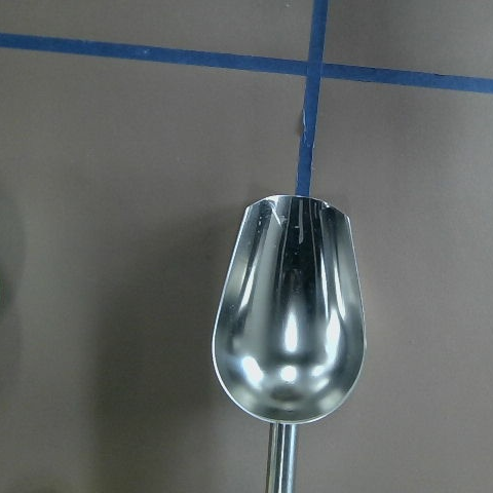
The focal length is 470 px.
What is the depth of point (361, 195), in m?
0.339
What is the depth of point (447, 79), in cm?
33.6
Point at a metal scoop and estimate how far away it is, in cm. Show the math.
Location: (289, 343)
Opposite edges: (213, 334), (363, 355)
Apparent size = √((363 − 213)² + (355 − 334)²) = 151 px
Physical size ≈ 9.9 cm
Distance from the camera = focal length × physical size ÷ apparent size = 470 × 9.9 ÷ 151 = 30.8 cm
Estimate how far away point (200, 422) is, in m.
0.344
